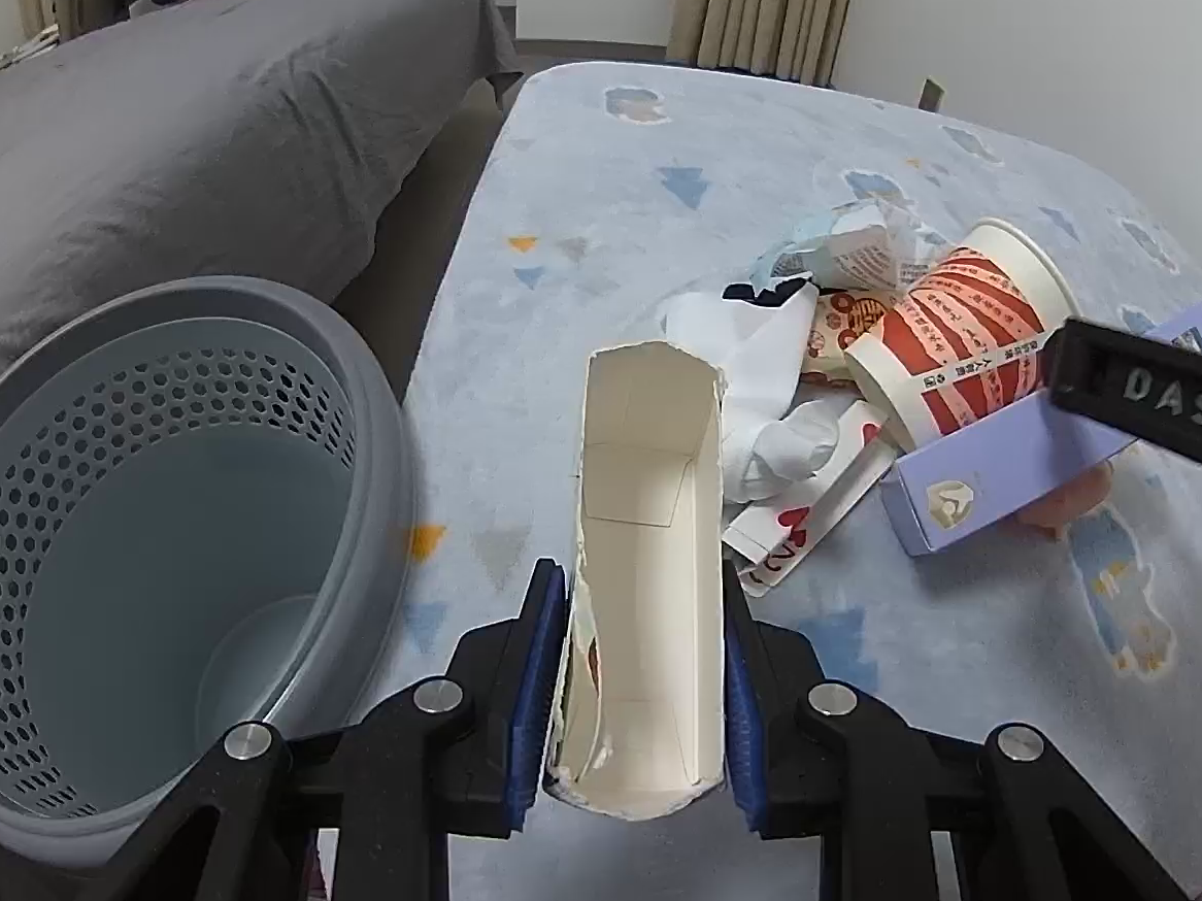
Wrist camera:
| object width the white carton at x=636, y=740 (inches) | 1 |
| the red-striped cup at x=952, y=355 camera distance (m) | 0.20 |
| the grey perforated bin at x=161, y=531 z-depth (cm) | 31 |
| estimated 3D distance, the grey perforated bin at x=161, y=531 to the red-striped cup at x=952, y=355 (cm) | 43 |
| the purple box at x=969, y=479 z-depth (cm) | 18 |
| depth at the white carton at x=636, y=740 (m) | 0.09 |
